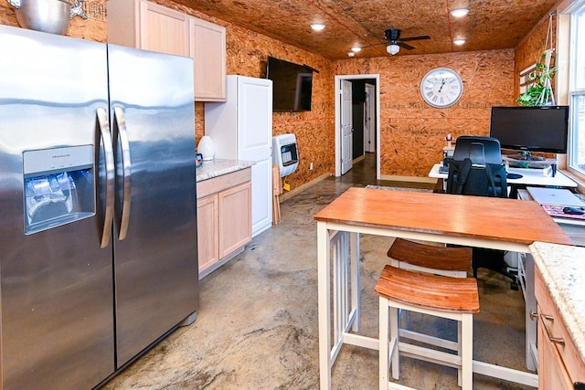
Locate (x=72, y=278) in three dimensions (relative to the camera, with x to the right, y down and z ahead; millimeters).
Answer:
(-951, 360, 1775)

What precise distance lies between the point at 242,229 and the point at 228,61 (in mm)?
2014

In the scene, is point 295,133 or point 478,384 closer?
point 478,384

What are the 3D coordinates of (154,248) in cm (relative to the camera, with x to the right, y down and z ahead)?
(-75, 29, 223)

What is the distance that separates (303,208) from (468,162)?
303cm

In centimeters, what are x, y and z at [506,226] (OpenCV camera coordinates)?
(89, 13, 170)

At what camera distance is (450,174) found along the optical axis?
324 cm

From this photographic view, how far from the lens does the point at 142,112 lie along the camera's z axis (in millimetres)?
2076

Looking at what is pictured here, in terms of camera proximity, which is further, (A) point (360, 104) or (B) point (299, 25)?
(A) point (360, 104)

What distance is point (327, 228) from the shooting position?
1859 millimetres

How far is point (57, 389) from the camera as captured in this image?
5.77 ft

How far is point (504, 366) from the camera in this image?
2.21 m

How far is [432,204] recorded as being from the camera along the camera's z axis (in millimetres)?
2096

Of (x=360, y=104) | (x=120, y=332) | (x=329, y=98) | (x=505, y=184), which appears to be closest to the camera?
(x=120, y=332)

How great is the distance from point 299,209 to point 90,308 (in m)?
4.06

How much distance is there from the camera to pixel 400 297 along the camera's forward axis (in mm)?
1682

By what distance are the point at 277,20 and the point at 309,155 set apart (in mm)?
3036

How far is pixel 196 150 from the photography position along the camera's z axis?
4.01m

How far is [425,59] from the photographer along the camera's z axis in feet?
24.2

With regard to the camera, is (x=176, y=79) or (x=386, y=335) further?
(x=176, y=79)

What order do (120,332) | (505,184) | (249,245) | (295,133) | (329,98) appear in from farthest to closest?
1. (329,98)
2. (295,133)
3. (249,245)
4. (505,184)
5. (120,332)

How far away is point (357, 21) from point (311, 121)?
8.86 feet

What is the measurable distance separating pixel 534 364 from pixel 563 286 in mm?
1415
